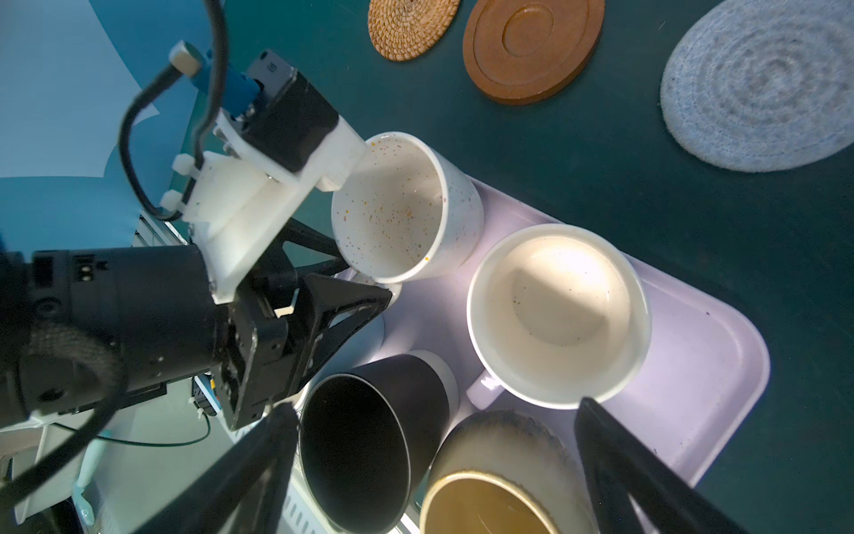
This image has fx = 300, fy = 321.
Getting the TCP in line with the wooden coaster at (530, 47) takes 8.8 centimetres to the right and 11.4 centimetres up.
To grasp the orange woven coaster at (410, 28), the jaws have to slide left.
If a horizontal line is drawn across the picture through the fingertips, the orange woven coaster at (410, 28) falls above it.
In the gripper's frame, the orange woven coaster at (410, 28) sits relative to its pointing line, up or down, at 13.6 centimetres up.
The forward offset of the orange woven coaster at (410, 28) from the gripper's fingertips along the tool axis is 30.0 centimetres.
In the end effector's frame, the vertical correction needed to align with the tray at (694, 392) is 7.8 centimetres down.
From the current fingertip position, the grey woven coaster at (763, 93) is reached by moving 20.9 centimetres to the right, 8.4 centimetres up and 14.0 centimetres forward.
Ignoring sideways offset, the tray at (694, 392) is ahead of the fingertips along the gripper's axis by 7.0 centimetres.
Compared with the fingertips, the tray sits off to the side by 17.4 centimetres to the right.
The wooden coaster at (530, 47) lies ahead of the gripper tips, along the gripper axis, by 22.7 centimetres.
